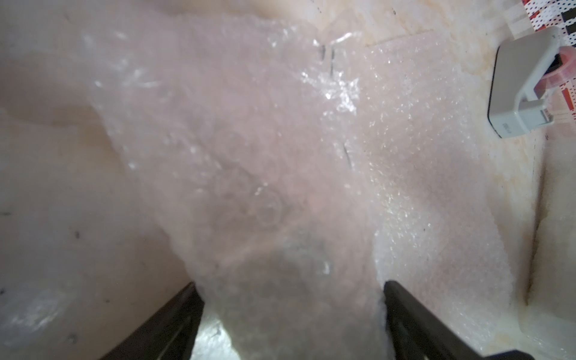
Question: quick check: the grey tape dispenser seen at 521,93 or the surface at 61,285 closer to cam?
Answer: The surface at 61,285.

